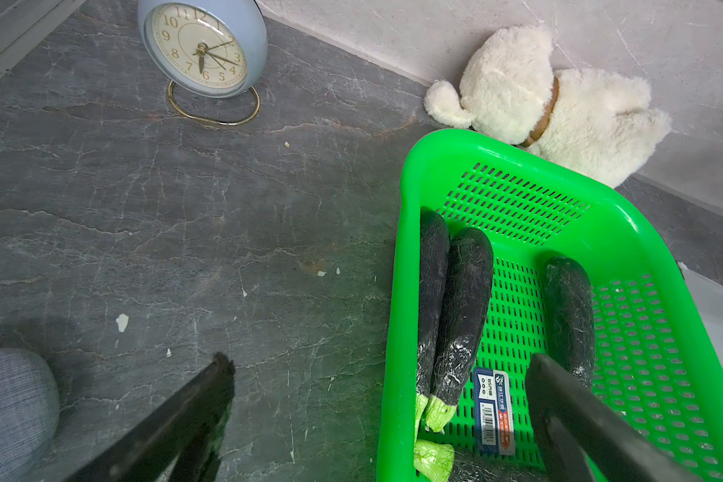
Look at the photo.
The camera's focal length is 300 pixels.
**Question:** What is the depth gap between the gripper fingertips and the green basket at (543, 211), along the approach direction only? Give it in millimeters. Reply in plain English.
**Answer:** Looking down the gripper's axis, the fingertips are behind the green basket by 196 mm.

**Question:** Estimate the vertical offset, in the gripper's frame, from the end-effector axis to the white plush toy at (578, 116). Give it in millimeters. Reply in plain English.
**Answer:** Relative to where the jaws point in the wrist view, the white plush toy is 19 mm up.

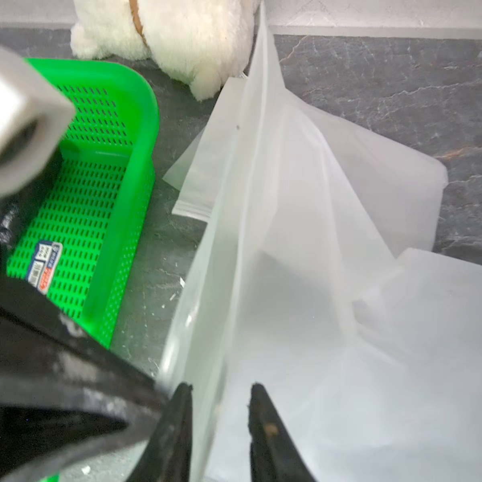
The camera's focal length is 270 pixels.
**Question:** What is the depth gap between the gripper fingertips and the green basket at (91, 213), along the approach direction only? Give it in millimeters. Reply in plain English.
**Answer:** Looking down the gripper's axis, the fingertips are behind the green basket by 225 mm.

